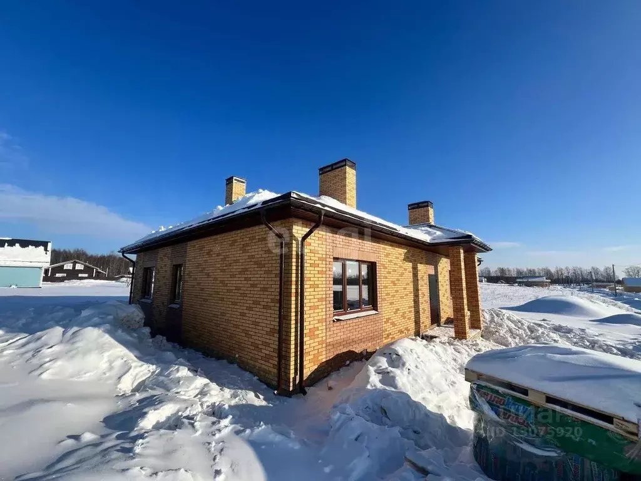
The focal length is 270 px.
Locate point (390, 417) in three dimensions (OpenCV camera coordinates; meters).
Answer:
(0.93, 2.35, 3.56)

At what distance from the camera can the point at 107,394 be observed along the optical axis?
3803mm

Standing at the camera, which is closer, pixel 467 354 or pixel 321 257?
pixel 321 257

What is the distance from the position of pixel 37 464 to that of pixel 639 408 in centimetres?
472

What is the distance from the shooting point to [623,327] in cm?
1250

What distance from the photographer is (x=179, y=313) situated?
24.4 feet

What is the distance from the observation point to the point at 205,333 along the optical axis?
6.34 metres

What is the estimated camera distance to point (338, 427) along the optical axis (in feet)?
10.8

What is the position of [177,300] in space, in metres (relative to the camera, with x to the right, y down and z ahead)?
(-4.28, 1.81, 8.02)

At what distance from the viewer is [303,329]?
457 cm

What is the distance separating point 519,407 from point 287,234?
3734mm

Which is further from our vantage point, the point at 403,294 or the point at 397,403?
the point at 403,294

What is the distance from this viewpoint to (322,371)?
16.4ft

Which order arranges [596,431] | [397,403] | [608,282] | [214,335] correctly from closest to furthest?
[596,431], [397,403], [214,335], [608,282]

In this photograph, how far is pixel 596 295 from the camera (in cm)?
3266

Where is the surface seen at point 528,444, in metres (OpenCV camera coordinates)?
(1.91, 1.87, 2.46)

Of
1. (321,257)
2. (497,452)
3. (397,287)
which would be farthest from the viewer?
(397,287)

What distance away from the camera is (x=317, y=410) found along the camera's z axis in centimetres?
404

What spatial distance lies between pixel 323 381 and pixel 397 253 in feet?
13.5

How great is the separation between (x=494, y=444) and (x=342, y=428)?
5.23ft

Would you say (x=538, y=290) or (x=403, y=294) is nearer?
(x=403, y=294)

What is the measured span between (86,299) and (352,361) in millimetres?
19138

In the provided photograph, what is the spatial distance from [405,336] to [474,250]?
416 centimetres
